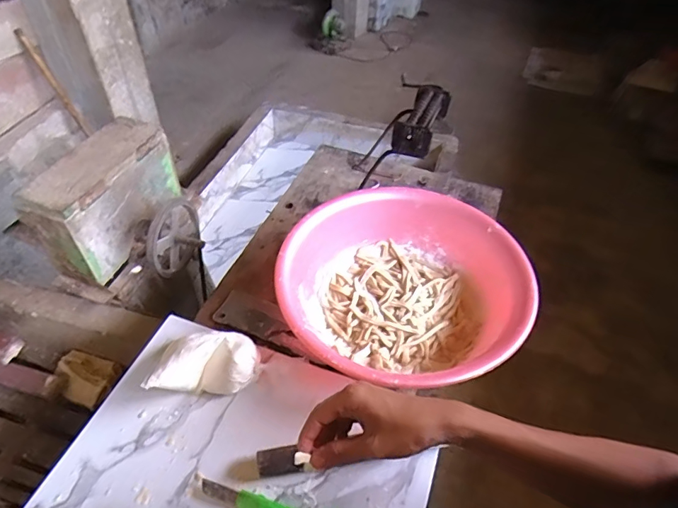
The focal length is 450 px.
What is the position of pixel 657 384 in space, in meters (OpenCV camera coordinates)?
(1.251, 0.512, 1.771)

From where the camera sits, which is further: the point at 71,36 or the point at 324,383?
the point at 71,36

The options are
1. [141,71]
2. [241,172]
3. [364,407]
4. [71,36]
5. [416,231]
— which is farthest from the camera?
[241,172]

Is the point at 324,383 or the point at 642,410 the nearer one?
the point at 324,383

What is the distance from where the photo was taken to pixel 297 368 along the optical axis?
721 mm

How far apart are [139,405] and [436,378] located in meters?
0.448

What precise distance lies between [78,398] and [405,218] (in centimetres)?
87.8

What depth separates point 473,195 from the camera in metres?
1.094

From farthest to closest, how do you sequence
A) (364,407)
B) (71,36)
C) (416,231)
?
1. (71,36)
2. (416,231)
3. (364,407)

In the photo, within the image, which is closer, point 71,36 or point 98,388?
point 98,388

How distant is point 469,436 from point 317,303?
457 millimetres

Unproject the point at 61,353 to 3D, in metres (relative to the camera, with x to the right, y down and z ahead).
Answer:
(-0.721, 0.258, 1.172)

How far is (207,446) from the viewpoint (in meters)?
0.645

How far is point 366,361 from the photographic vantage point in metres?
0.751

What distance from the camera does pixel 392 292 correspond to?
2.738 feet

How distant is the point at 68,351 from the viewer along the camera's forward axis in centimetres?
113.6

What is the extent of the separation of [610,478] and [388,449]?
19.0 centimetres

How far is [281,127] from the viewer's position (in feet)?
8.702

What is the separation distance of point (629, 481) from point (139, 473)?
1.914 ft

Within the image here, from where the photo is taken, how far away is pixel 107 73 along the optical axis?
174.4 cm

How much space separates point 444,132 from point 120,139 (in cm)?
182.1

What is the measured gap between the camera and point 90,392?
1.077 meters

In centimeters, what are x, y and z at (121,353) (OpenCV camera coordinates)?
(-52.3, 23.9, 108.4)
